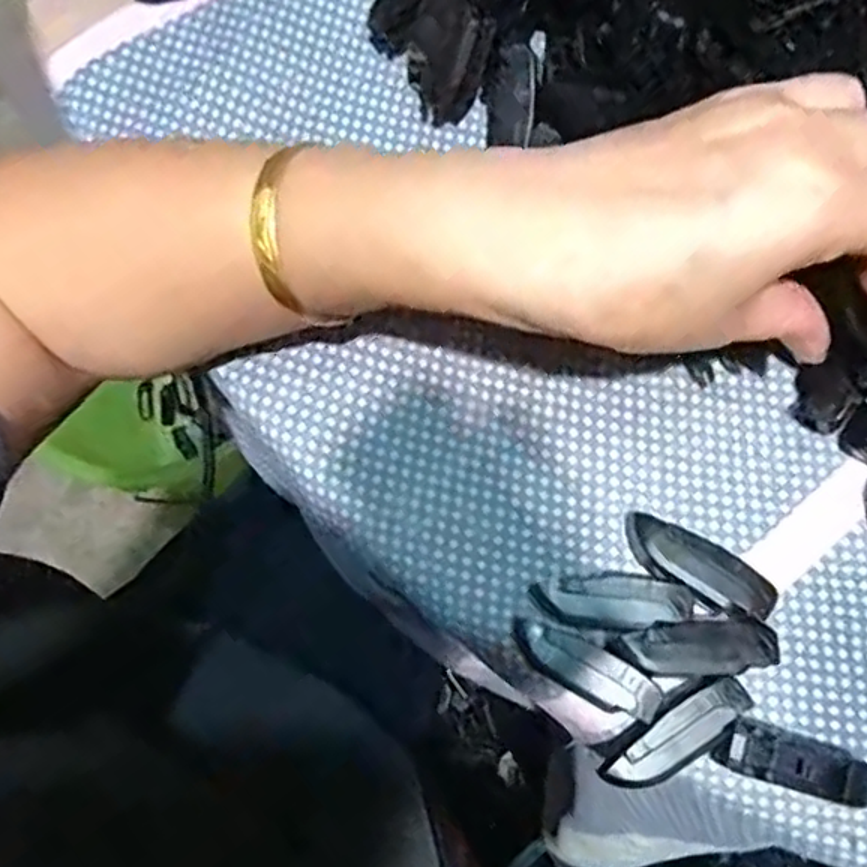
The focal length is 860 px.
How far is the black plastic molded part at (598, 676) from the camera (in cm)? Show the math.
Endpoints: (514, 622), (655, 714)
Actual span ≈ 5.7 cm
Span in the image = √((655 − 514)² + (714 − 622)²) = 168 px
Depth = focal length × actual span ÷ span in the image = 860 × 5.7 ÷ 168 = 29.2 cm
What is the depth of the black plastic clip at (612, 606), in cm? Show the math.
Endpoints: (529, 591), (695, 608)
Actual span ≈ 5.8 cm
Span in the image = √((695 − 529)² + (608 − 591)²) = 167 px
Depth = focal length × actual span ÷ span in the image = 860 × 5.8 ÷ 167 = 29.9 cm
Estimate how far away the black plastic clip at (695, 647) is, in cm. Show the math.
Endpoints: (615, 653), (778, 644)
Actual span ≈ 5.5 cm
Span in the image = √((778 − 615)² + (653 − 644)²) = 163 px
Depth = focal length × actual span ÷ span in the image = 860 × 5.5 ÷ 163 = 29.0 cm
